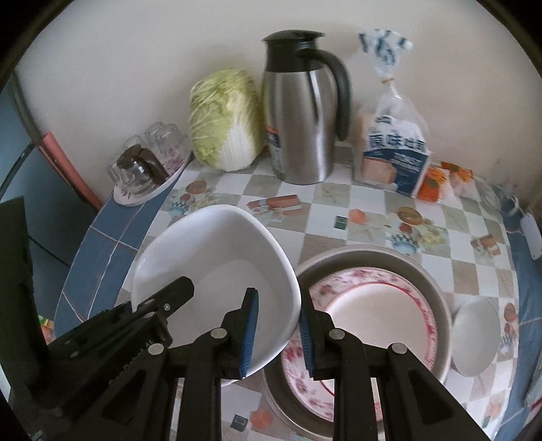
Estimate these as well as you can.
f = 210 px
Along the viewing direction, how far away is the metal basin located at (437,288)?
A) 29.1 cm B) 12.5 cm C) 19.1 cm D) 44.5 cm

C

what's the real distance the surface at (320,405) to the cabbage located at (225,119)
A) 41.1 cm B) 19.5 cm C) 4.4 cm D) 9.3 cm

A

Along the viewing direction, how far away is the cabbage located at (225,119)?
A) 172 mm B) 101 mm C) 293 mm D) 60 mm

C

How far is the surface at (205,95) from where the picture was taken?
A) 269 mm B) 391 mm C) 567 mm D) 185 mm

A

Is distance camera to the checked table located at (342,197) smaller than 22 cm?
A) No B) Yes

A

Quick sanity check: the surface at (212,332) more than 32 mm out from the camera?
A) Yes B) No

A

